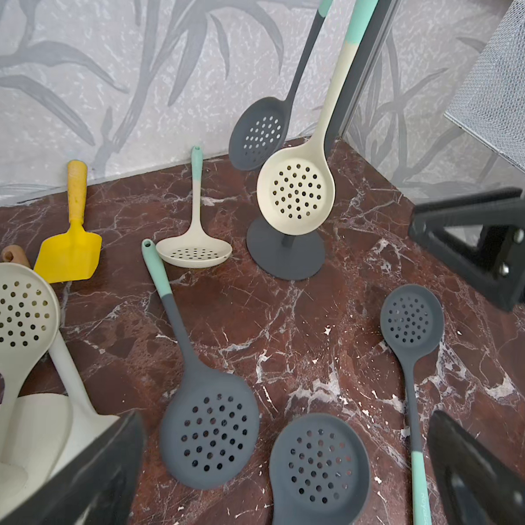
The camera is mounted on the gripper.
Q1. Where does the cream skimmer at (7,311) sit laterally compared with the fingertips in centimetres? No need to be exact. Count right as positive.
A1. -30

Q2. Along the approach direction, how far is the cream skimmer at (7,311) past the fingertips in centimetres? No need to be exact.
A2. 20

